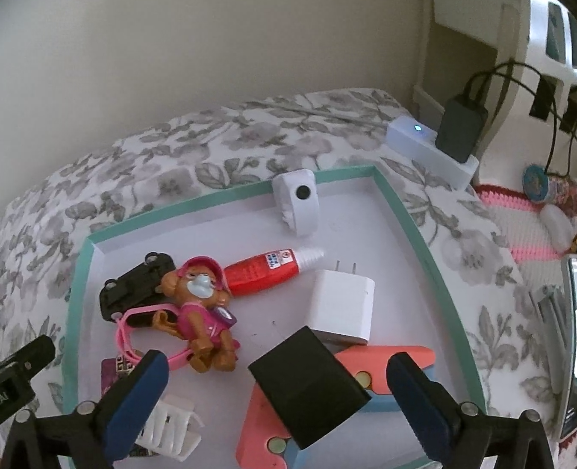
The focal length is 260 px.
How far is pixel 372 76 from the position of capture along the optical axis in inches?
16.68

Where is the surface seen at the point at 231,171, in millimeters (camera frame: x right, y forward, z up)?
(-60, 272, 69)

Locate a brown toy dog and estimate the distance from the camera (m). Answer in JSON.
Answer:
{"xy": [207, 312], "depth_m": 0.152}

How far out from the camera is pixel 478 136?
0.658 feet

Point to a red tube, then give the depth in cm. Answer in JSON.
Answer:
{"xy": [266, 267], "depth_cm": 17.9}

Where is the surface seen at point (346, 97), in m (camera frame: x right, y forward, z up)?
(0.097, 0.387, 0.230)

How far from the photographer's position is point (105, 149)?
1.241 feet

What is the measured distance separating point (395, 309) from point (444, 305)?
37 millimetres

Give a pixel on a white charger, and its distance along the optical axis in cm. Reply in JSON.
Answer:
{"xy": [341, 308], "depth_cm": 15.1}

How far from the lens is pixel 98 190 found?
302mm

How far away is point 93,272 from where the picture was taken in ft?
0.667

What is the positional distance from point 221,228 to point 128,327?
0.115 meters

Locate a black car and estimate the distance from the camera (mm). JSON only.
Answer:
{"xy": [134, 286], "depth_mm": 171}

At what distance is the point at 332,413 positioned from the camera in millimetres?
95

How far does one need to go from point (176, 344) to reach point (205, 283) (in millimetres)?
58

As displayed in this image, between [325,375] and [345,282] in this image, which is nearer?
[325,375]

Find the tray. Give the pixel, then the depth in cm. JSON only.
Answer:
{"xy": [398, 280], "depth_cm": 18.8}

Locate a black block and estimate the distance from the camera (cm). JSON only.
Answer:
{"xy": [309, 397], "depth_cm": 10.1}

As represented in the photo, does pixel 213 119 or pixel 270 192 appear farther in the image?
pixel 213 119

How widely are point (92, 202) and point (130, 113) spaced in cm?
22.8

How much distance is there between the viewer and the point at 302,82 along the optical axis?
1.392 feet

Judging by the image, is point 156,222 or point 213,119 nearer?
point 156,222

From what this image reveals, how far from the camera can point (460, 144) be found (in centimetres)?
22.2
